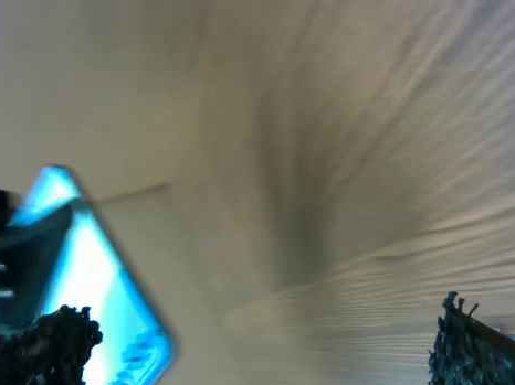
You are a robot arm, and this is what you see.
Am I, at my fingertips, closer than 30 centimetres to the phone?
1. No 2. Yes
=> 2
